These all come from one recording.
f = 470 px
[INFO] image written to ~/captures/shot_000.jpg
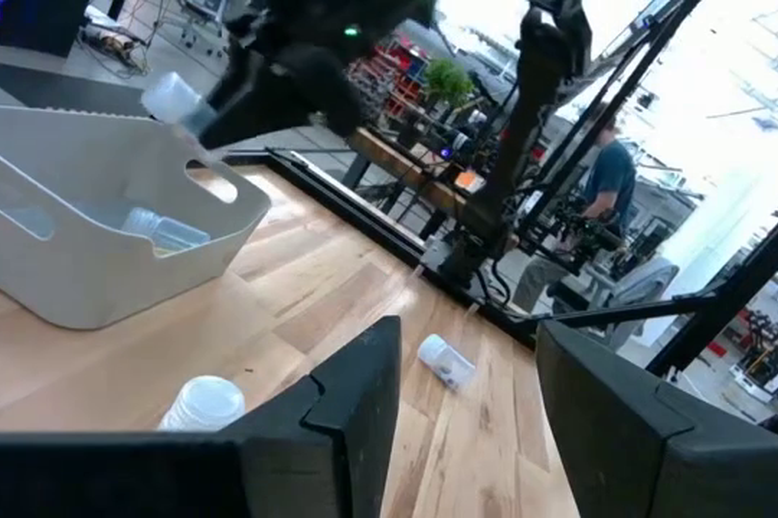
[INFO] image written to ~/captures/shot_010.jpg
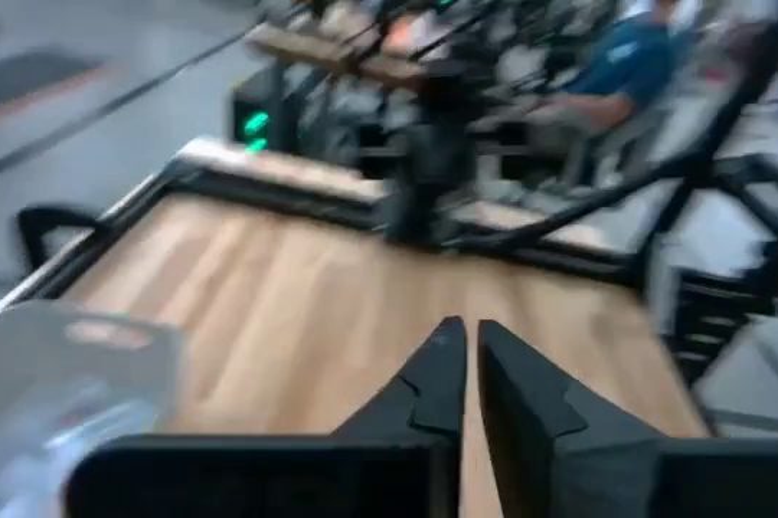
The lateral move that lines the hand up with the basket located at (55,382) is 33.4cm left.
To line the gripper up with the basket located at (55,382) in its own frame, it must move 17.5cm down.
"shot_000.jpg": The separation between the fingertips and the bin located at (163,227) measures 38.0cm.
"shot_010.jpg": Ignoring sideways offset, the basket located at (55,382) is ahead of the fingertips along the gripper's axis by 23.9cm.
